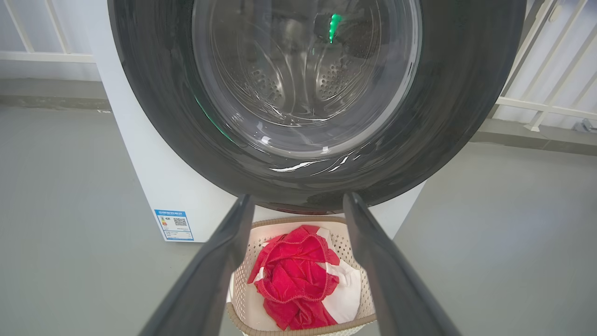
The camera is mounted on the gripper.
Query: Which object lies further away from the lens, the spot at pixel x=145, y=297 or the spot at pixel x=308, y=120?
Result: The spot at pixel x=145, y=297
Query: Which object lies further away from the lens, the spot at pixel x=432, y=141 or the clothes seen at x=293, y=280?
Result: The clothes seen at x=293, y=280
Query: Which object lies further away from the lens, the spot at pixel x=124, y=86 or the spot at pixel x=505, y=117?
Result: The spot at pixel x=505, y=117
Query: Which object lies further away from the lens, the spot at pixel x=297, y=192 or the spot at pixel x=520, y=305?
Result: The spot at pixel x=520, y=305
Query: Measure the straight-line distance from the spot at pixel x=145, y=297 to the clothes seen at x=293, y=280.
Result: 13.2 inches
